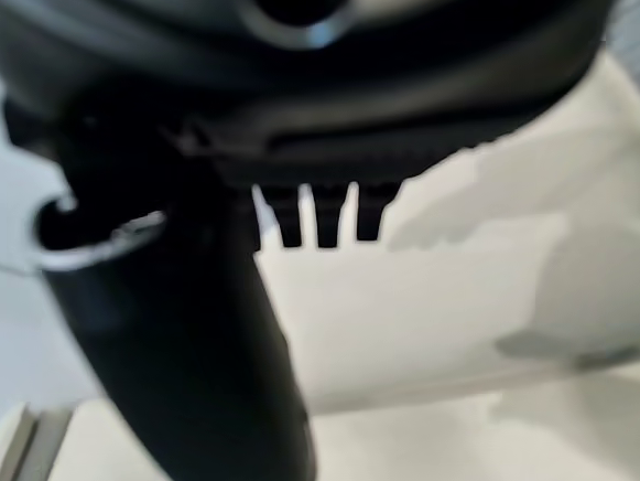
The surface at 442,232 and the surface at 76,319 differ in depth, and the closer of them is the surface at 76,319.
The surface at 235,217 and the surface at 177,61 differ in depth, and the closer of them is the surface at 177,61.
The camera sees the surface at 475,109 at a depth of 6.3 centimetres.
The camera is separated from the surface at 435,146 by 7.1 centimetres.
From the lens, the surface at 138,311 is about 7.5 centimetres away.
